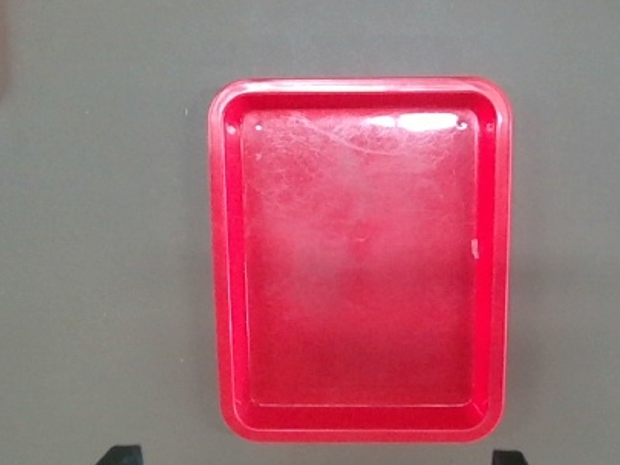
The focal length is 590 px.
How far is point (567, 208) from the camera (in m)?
0.552
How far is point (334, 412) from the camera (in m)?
0.578
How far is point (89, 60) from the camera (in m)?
0.543
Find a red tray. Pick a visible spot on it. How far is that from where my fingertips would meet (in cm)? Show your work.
Where the fingertips would meet: at (323, 462), depth ~ 16.4 cm
Red tray: at (363, 190), depth ~ 55.3 cm
Ahead = object depth - fingertip depth = 55.3 - 16.4 = 38.9 cm
Right of the fingertips ~ 1.2 cm
Down from the fingertips ~ -11.3 cm
Total distance = sqrt(ahead**2 + right**2 + down**2) = sqrt(38.9**2 + 1.2**2 + (-11.3)**2) = 40.5 cm
